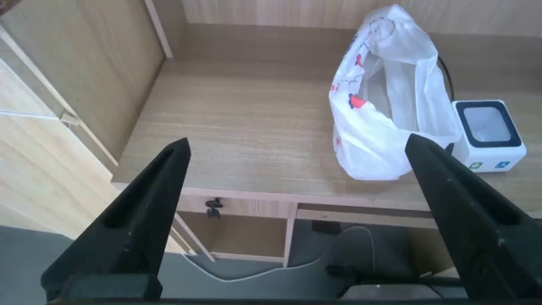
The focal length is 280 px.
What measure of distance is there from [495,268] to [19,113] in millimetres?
501

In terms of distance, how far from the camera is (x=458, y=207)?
0.295ft

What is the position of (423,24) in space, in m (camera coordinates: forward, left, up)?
(0.639, -0.357, 0.308)

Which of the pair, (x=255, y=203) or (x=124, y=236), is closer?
(x=124, y=236)

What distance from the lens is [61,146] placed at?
1.399ft

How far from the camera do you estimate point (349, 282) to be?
95.9cm

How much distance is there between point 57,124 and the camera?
0.377 m

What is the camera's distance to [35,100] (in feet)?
1.121

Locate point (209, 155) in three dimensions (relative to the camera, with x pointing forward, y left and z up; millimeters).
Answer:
(456, 100, 2)

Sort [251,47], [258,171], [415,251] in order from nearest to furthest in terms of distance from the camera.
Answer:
[258,171], [251,47], [415,251]

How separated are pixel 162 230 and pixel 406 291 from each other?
1.070 meters

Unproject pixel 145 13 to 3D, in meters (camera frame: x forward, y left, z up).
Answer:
(0.512, 0.233, 0.266)

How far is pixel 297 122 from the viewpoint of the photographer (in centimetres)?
49.7

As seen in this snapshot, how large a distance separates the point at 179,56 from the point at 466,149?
56.3cm

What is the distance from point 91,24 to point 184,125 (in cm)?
19.6

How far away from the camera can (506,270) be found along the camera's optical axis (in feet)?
0.233

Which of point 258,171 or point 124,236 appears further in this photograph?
point 258,171

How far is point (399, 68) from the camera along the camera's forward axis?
0.515 metres

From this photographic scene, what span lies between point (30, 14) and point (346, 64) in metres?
0.406

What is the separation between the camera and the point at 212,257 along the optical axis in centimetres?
94.7

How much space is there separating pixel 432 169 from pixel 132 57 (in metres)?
0.529

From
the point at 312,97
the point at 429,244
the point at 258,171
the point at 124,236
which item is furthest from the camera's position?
the point at 429,244

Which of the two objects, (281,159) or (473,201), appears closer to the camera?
(473,201)
